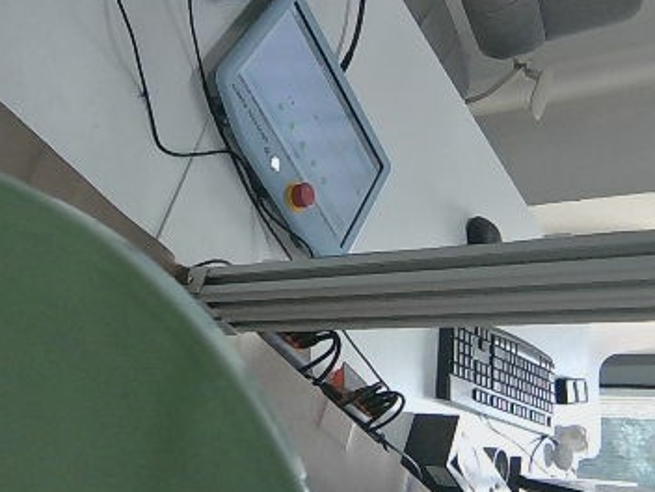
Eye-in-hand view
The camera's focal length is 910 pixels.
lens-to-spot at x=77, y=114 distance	0.797 meters
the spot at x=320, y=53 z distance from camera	1.069 meters
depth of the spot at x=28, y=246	0.193 meters
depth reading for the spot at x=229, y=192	0.946 meters
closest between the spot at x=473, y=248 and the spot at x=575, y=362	The spot at x=473, y=248
